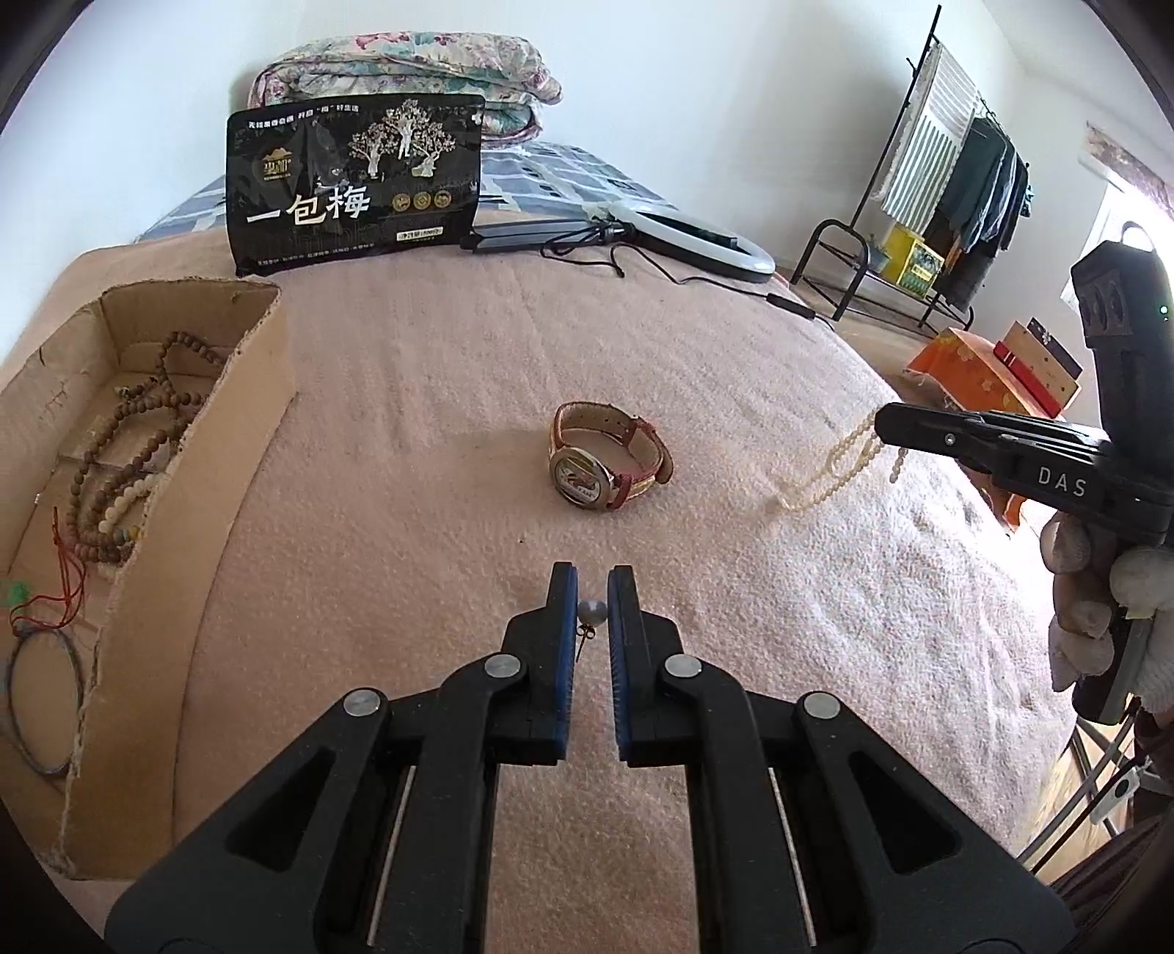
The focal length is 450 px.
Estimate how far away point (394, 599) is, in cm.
15.2
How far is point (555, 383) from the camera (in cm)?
26.8
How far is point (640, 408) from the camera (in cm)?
27.1
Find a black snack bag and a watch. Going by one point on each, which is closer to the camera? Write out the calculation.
Black snack bag: pixel (340, 177), depth: about 28.3 cm
Watch: pixel (580, 475), depth: about 20.4 cm
Compare the depths: 20.4 < 28.3
Closer: watch
